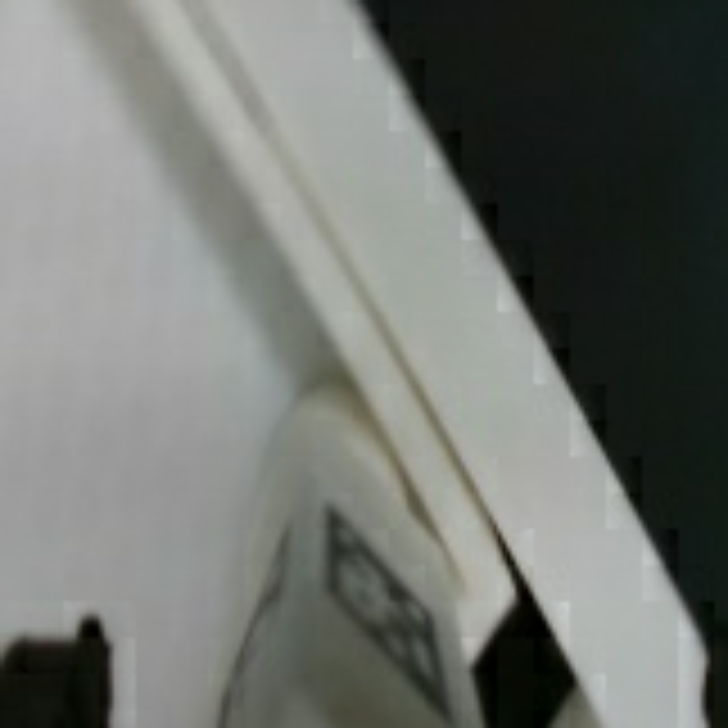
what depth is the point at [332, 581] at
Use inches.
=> 3.8
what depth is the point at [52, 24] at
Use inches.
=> 5.9
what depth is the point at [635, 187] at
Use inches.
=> 6.2
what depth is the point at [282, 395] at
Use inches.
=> 6.2
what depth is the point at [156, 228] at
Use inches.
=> 6.1
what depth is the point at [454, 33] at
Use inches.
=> 6.1
